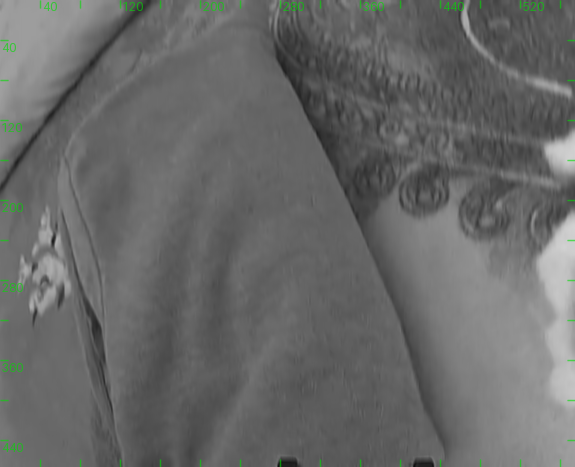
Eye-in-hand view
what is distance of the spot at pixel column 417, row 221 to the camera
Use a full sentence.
The spot at pixel column 417, row 221 appears at a camera distance of 7.2 inches.
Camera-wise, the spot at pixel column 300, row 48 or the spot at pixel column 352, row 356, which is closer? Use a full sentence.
Of the spot at pixel column 300, row 48 and the spot at pixel column 352, row 356, the camera is closer to the spot at pixel column 352, row 356.
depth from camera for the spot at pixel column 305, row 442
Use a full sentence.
The spot at pixel column 305, row 442 has a depth from the camera of 6.3 inches.
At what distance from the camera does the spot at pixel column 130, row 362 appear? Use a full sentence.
The camera depth at the spot at pixel column 130, row 362 is 7.5 inches.
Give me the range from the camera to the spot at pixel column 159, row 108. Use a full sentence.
The camera is separated from the spot at pixel column 159, row 108 by 8.9 inches.
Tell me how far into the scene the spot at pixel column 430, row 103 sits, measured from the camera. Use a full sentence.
The photo places the spot at pixel column 430, row 103 at a depth of 7.6 inches.
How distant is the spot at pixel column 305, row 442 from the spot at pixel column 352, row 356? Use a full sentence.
A straight line from the spot at pixel column 352, row 356 to the spot at pixel column 305, row 442 would be 1.5 inches long.
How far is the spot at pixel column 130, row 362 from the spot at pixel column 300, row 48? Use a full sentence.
The spot at pixel column 300, row 48 lies at a distance from the spot at pixel column 130, row 362 of about 7.2 inches.
